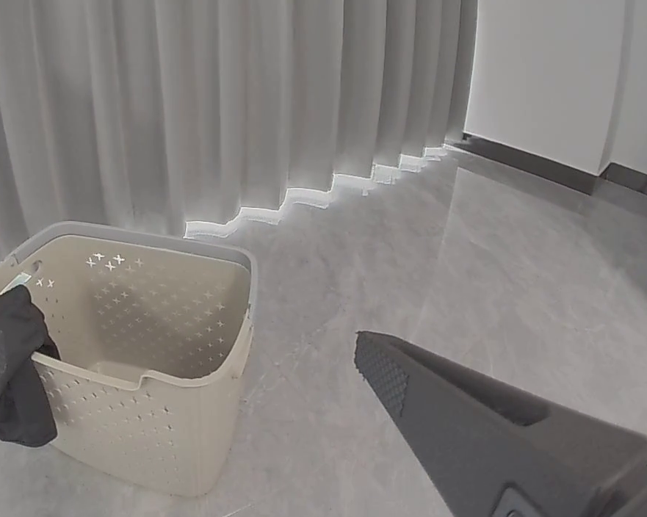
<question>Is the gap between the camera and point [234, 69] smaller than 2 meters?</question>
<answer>yep</answer>
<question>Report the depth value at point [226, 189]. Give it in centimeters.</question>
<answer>115.7 centimeters</answer>
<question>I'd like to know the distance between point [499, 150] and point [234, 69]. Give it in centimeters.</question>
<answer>148.7 centimeters</answer>
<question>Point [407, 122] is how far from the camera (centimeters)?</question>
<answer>164.2 centimeters</answer>
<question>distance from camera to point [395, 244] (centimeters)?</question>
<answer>127.7 centimeters</answer>
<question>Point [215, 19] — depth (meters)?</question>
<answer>0.847 meters</answer>
